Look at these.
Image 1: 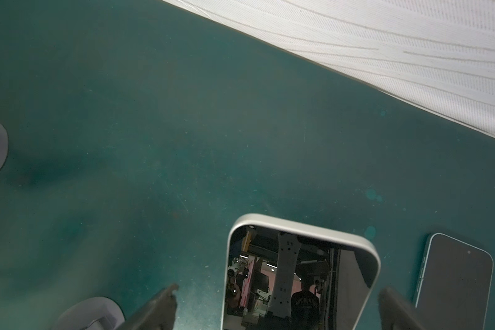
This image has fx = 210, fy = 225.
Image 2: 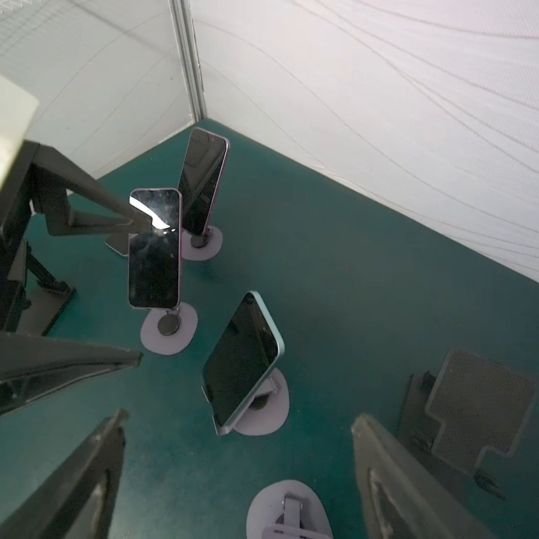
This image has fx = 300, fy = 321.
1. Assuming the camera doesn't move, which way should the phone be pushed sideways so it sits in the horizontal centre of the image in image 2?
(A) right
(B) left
(A) right
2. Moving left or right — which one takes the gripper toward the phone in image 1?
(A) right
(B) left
(A) right
